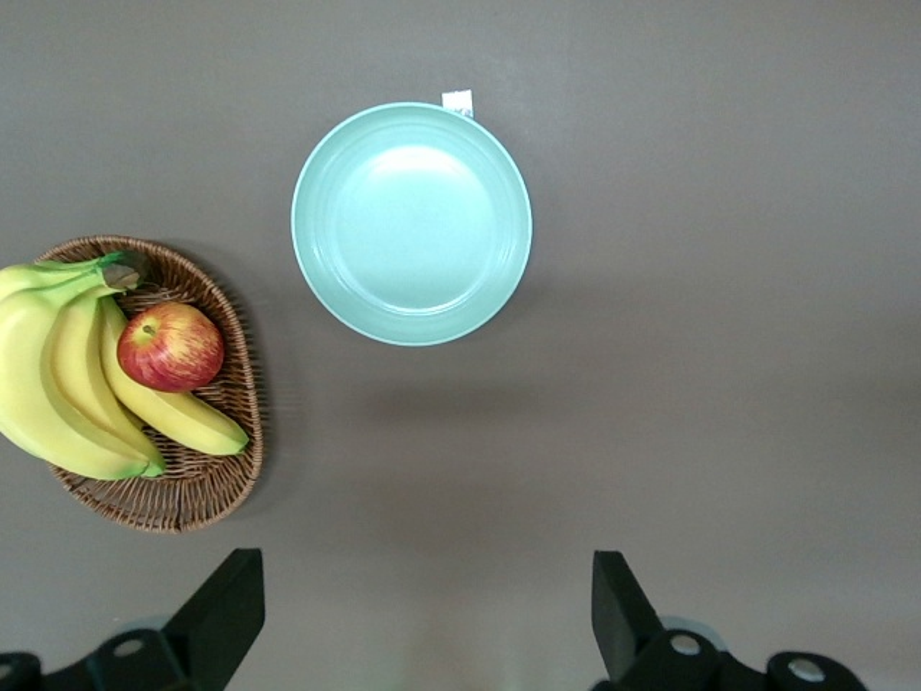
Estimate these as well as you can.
Nudging the apple sideways with fingers on its right side in the camera's view: away from the gripper or toward the gripper?
away from the gripper
Pushed sideways the short way to the frame's border, which border does the apple hit, right or left?
left
